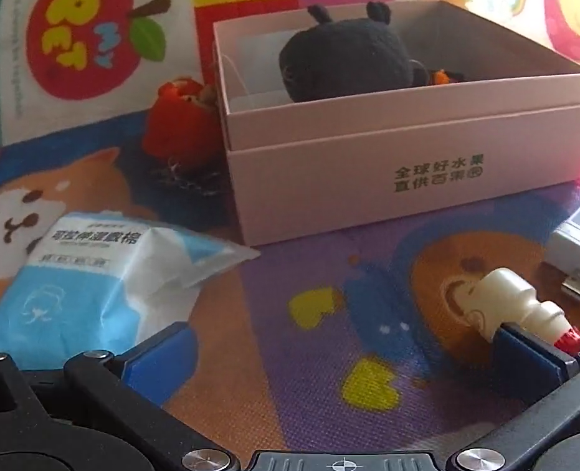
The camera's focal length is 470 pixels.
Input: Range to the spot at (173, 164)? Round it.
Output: around 27 cm
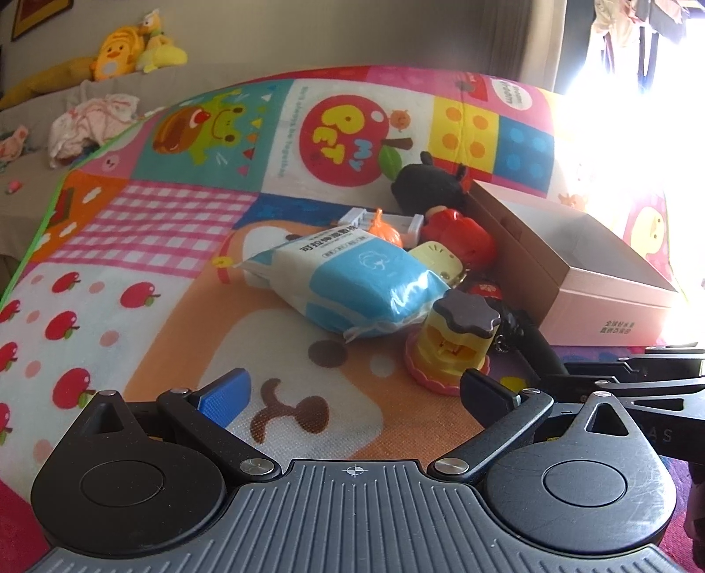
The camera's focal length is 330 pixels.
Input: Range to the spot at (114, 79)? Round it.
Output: around 81 cm
